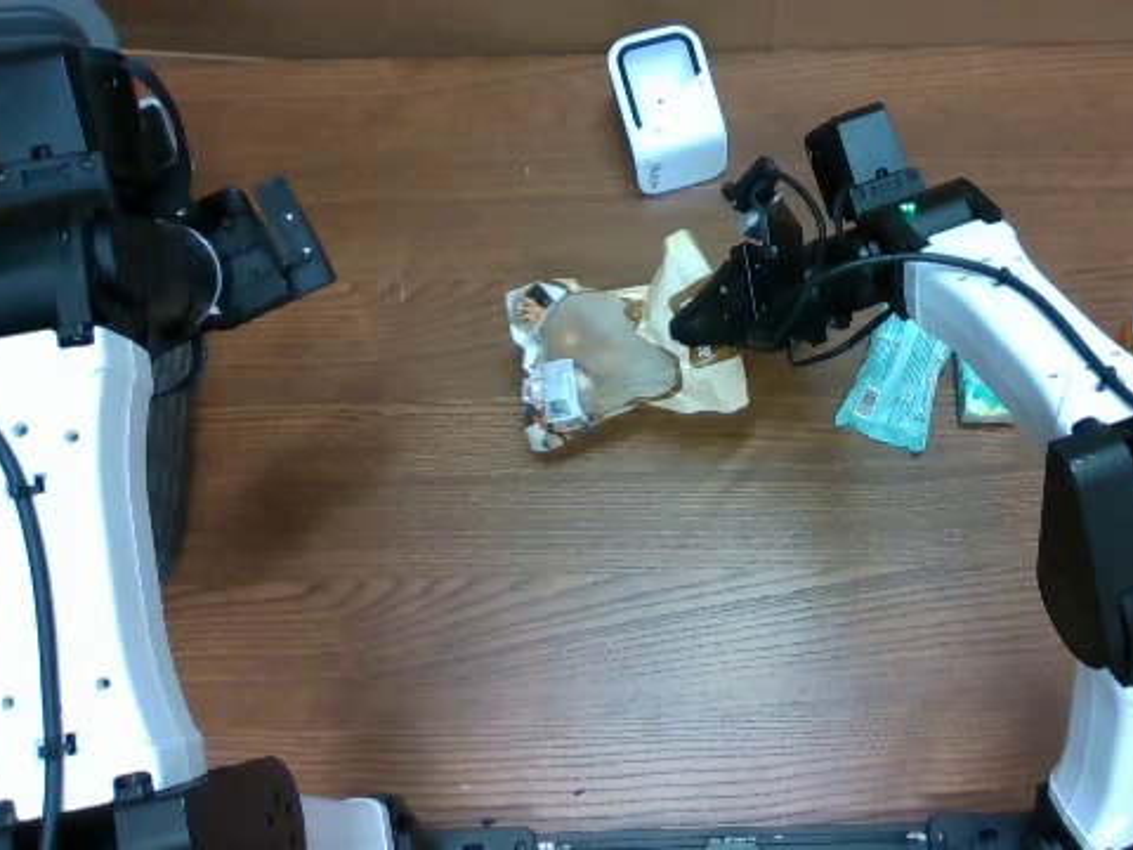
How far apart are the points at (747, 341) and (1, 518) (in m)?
0.485
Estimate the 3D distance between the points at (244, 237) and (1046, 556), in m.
0.459
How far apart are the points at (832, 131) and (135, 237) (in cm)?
44.0
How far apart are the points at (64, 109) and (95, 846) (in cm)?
30.8
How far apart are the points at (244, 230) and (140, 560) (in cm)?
23.5
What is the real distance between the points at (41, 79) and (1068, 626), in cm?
53.8
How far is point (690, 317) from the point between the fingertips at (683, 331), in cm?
1.7
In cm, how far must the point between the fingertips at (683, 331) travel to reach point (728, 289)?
5.6
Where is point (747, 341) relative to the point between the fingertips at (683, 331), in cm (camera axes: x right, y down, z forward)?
4.5, 1.4, -8.5
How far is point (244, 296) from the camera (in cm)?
59.7
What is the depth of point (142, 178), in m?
0.504
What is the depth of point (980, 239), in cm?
61.7
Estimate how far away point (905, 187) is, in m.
0.706
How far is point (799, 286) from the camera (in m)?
0.758
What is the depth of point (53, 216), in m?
0.416
